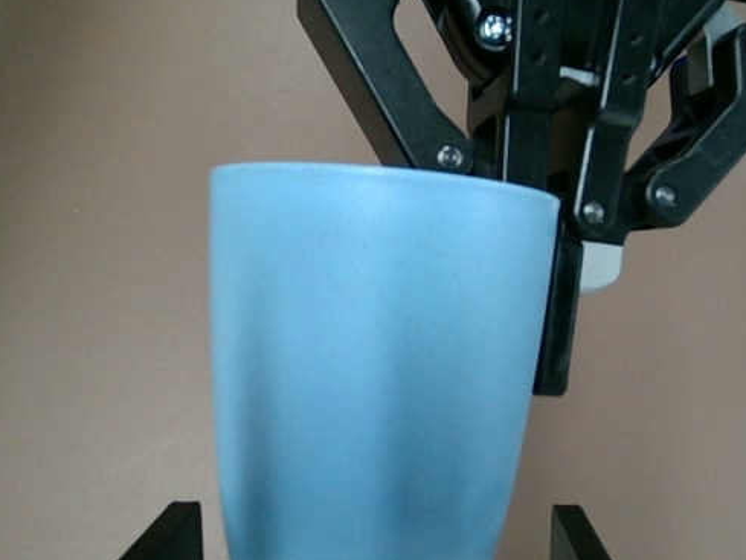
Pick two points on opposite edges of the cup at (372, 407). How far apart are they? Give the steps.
Actual span ≈ 8.1 cm
Endpoints: (215, 407), (527, 407)
Span in pixels = 527 - 215 = 312 px
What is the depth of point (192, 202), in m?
0.529
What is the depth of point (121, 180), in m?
0.523
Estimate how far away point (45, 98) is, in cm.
53.1
